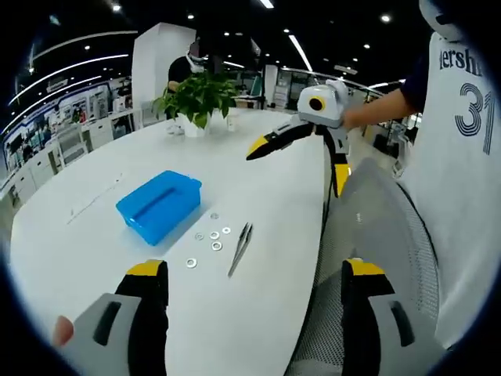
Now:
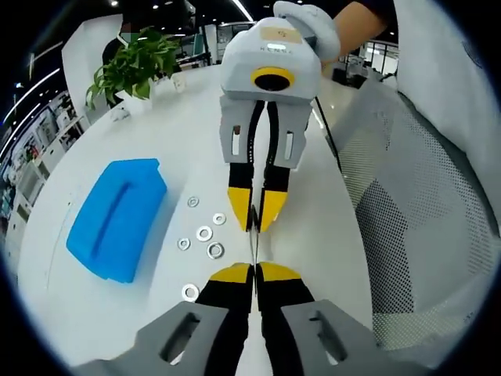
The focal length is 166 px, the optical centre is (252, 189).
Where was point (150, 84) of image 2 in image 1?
[208, 117]
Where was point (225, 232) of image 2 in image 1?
[227, 238]
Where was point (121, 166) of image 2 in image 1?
[174, 176]
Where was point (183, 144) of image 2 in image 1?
[220, 177]
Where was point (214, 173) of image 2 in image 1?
[234, 204]
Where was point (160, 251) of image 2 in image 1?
[182, 235]
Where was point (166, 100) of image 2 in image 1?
[217, 134]
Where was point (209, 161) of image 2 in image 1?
[233, 195]
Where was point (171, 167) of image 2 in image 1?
[207, 190]
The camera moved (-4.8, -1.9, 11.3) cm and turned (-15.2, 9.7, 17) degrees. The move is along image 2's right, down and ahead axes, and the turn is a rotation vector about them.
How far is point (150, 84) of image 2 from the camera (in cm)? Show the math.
Same point in image 1: (208, 117)
Lens distortion: too large to triangulate
Depth by eye ≈ 40.7 cm
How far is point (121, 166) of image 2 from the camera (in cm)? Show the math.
Same point in image 1: (174, 176)
Lens distortion: too large to triangulate
Depth by eye ≈ 20.8 cm
